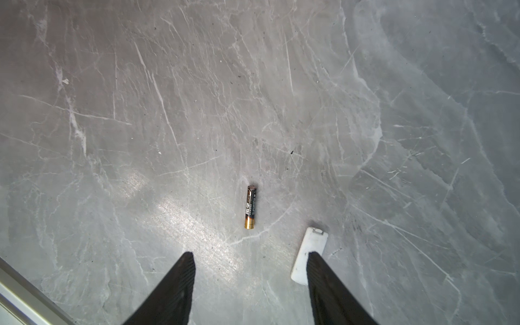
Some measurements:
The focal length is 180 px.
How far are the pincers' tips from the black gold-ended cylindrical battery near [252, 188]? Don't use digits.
Eleven centimetres.
